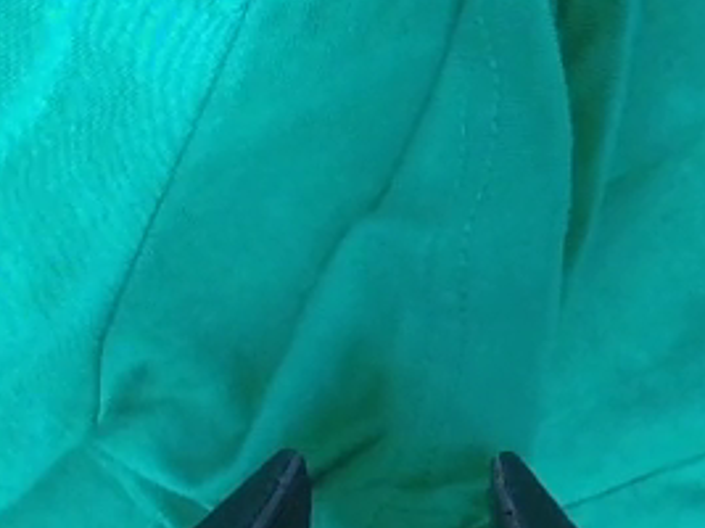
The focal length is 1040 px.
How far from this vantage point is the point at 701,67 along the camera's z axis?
0.529ft

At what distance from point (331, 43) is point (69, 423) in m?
0.07

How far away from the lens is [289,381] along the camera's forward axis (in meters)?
0.16

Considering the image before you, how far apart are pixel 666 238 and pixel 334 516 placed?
74 millimetres

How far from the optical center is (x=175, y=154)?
0.530ft

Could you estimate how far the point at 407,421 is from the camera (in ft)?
0.54

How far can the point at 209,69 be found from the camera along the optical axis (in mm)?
158

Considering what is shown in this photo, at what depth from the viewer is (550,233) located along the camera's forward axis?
0.520 ft

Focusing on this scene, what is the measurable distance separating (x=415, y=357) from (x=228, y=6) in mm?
60

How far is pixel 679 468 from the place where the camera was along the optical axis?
0.604 feet

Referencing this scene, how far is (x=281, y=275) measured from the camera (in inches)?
6.55

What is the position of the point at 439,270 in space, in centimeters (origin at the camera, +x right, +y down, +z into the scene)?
(1.4, 0.1, 16.1)

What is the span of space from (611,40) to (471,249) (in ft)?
0.12

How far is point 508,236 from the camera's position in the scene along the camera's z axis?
6.26 inches

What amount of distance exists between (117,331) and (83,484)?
0.03 meters

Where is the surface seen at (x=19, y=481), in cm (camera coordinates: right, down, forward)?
(-5.3, 3.5, 16.9)

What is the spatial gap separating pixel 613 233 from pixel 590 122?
0.91 inches

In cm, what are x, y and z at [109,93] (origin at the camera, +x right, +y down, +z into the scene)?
(-3.6, -2.5, 15.8)
